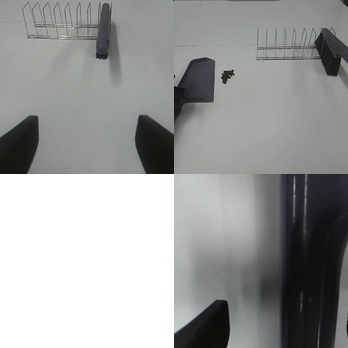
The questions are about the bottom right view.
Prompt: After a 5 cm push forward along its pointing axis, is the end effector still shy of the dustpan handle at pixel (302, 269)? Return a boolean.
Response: false

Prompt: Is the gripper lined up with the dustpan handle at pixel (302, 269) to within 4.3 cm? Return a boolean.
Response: true

